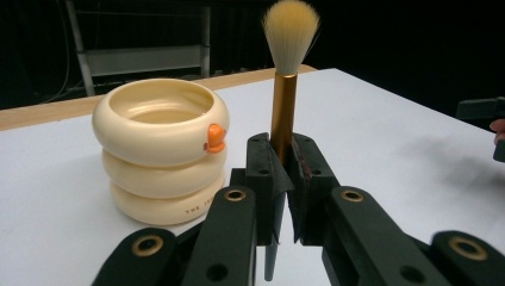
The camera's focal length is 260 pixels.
1. In this photo, with respect to the makeup brush near column 284, row 101, does the holder near column 161, row 148 appear left or right?
left
2. Which way does the makeup brush near column 284, row 101 need to move relative to the camera to reach the holder near column 161, row 148, farther or closer?
farther
3. Is the holder near column 161, row 148 narrow enough to be grasped by fingers that can open only to 2 inches? Return a boolean.
false
